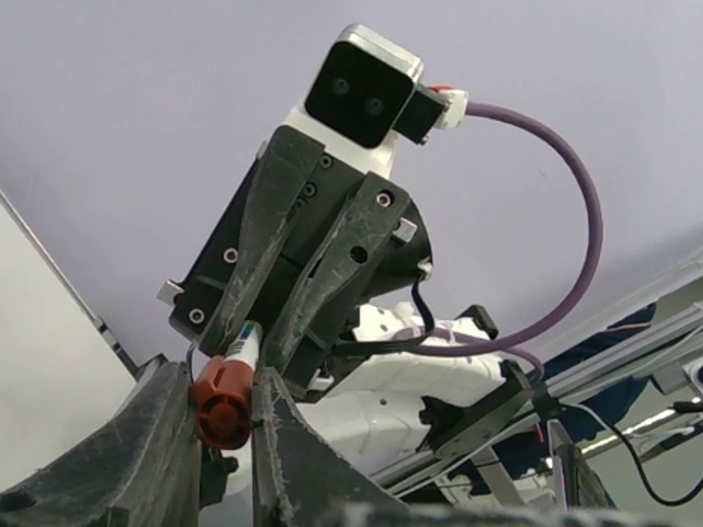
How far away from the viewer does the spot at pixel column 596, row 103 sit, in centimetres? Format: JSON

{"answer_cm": 77.6}

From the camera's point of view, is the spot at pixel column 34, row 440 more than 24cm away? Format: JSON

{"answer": true}

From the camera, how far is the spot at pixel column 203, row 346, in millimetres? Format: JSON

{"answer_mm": 210}

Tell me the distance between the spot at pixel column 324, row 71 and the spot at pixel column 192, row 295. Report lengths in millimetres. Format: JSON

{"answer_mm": 116}

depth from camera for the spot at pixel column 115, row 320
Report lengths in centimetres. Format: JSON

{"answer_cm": 83.8}

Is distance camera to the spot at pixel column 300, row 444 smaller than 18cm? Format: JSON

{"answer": true}

